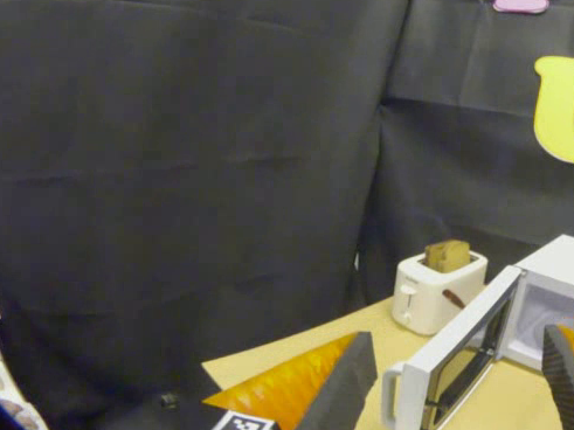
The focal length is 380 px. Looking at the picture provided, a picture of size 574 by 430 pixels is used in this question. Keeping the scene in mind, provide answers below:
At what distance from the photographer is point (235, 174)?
0.96 meters

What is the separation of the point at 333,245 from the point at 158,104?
2.285ft

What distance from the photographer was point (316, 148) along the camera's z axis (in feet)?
3.43

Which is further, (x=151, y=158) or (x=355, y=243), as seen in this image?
(x=355, y=243)

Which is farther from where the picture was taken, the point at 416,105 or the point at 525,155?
the point at 416,105

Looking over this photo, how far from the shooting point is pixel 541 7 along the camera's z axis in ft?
2.34

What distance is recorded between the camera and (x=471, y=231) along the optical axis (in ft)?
3.16

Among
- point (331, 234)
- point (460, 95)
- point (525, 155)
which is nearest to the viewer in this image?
point (525, 155)

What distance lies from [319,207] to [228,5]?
2.233ft

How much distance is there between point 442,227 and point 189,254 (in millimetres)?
724

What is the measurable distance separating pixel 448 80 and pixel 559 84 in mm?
340

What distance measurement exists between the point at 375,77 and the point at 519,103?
0.45 meters

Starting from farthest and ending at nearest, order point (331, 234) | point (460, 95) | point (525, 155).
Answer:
point (331, 234)
point (460, 95)
point (525, 155)

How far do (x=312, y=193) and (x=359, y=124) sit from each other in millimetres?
275

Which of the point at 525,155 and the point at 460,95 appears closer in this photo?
the point at 525,155

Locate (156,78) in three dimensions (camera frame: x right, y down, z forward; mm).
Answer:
(-336, -319, 783)

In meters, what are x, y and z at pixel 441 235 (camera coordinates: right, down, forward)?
(0.452, 0.074, 1.038)

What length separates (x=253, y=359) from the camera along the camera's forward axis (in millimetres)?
674

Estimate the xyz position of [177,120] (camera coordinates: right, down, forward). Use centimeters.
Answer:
(-27.8, -22.8, 84.2)

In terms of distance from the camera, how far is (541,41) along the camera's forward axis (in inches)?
28.68

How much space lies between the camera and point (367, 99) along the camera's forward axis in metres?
1.07

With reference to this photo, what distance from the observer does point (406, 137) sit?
1077 millimetres

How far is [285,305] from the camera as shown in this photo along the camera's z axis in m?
1.15
